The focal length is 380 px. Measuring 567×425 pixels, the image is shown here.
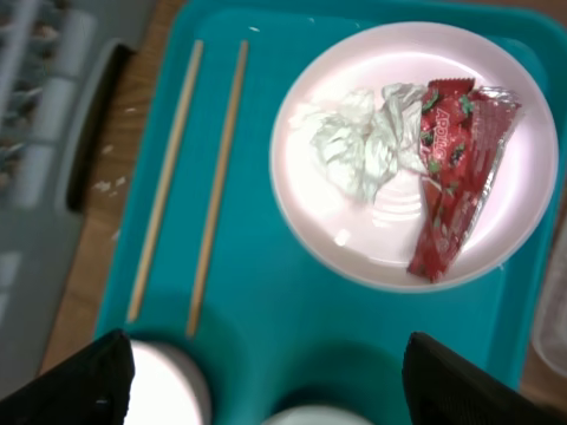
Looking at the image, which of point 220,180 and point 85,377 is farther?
point 220,180

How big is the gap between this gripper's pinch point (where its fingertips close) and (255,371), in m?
0.213

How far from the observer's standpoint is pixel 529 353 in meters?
0.258

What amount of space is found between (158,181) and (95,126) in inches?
2.90

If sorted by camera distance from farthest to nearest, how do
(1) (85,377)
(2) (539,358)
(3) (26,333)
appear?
(3) (26,333) > (2) (539,358) > (1) (85,377)

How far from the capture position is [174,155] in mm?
315

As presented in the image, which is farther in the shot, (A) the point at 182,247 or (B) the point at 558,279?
(A) the point at 182,247

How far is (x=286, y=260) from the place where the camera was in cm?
29.4

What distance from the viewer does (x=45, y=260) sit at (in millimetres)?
302

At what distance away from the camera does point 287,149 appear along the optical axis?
11.22 inches

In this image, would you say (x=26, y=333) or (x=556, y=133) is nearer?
(x=556, y=133)

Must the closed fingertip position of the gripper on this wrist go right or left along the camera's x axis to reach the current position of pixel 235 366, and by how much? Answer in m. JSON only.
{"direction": "left", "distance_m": 0.032}

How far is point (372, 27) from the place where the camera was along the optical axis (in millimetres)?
299

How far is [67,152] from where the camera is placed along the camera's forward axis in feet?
0.958

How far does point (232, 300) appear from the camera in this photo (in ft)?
0.977

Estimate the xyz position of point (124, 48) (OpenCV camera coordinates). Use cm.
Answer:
(-13.8, -14.3, 32.5)

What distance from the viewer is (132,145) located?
1.079 feet

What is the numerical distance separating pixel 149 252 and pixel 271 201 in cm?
10.9

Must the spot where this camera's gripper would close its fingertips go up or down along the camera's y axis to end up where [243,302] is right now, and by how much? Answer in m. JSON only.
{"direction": "down", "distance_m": 0.035}

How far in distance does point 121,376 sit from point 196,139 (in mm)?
250

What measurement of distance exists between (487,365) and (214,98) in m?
0.282

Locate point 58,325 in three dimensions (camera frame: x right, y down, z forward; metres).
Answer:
(-0.198, 0.099, 0.327)

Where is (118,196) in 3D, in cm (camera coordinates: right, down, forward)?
(-14.4, -1.4, 32.7)

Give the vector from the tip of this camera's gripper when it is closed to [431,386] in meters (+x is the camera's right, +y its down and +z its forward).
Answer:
(0.035, 0.002, -0.014)

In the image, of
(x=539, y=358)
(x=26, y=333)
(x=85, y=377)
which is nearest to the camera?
(x=85, y=377)

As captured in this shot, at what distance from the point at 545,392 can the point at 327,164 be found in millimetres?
208

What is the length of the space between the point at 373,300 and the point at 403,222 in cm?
6.0
